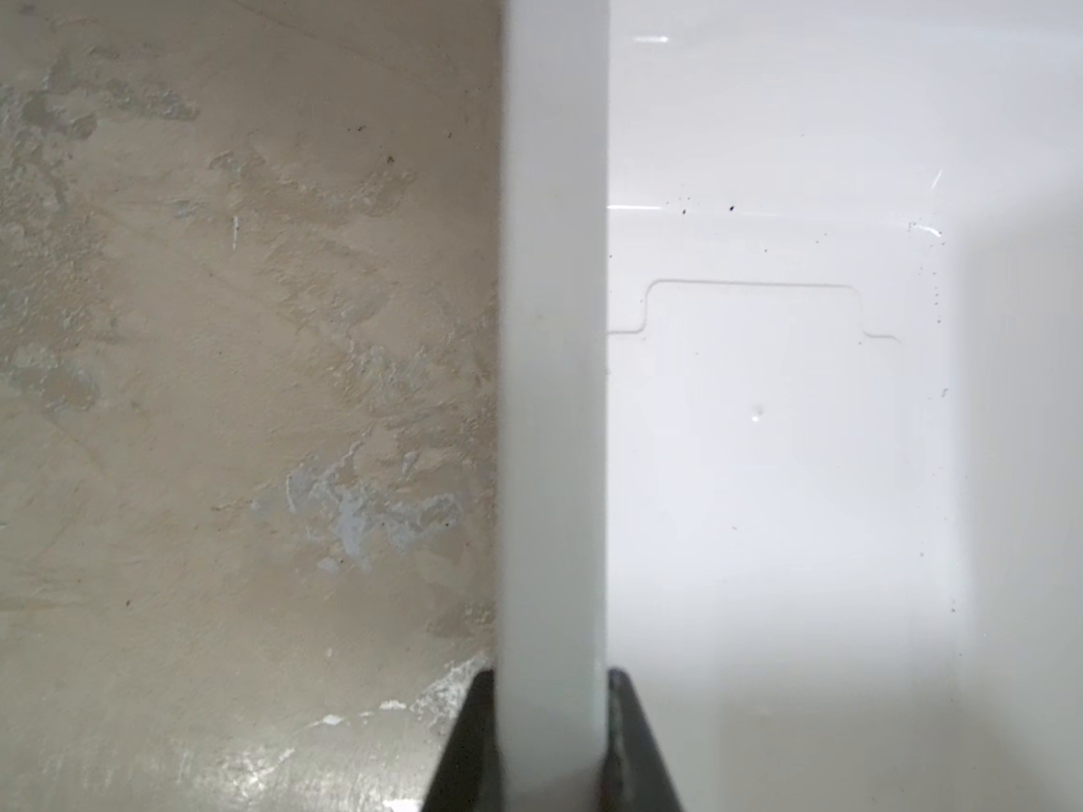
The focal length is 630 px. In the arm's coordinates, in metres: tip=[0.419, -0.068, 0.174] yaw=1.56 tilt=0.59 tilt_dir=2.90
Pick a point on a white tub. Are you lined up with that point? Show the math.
White tub: pixel (1011, 643)
Spot straight below the gripper: (554, 713)
Error right in the image ≈ 0.197 m
Error up in the image ≈ -0.039 m (as if seen from straight overhead; perspective puts the point's pixel above the landing spot)
Image right, in the arm's axes = (cos(yaw), sin(yaw)) = (cos(1.56), sin(1.56)) = (0.011, 1.000)
Image up, in the arm's axes = (-sin(yaw), cos(yaw)) = (-1.000, 0.011)
Move = error right × image right + error up × image up = 0.197 × (0.011, 1.000) + (-0.039) × (-1.000, 0.011) = (0.041, 0.197) m
New position = tip + move = (0.419, -0.068) + (0.041, 0.197) = (0.460, 0.129) m
Distance to move = √(0.041² + 0.197²) = 0.201 m
Lined up (within 0.02 m)? 0.201 ≥ 0.02, so no
